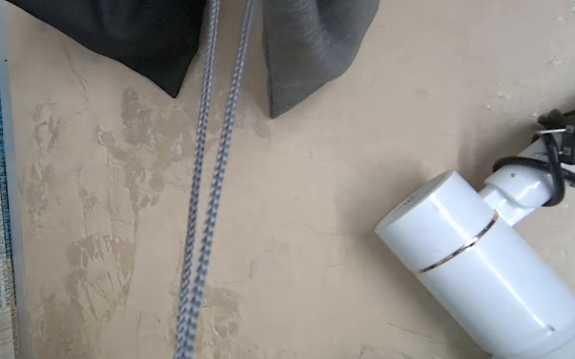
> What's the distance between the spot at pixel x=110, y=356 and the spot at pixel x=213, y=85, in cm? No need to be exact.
32 centimeters
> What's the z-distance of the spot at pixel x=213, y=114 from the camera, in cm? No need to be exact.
40 centimeters
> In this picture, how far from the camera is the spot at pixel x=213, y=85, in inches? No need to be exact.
16 inches
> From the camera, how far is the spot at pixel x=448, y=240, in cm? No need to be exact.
31 centimeters
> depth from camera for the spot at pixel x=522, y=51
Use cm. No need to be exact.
36 centimeters
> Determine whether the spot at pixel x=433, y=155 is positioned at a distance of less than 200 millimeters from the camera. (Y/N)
N
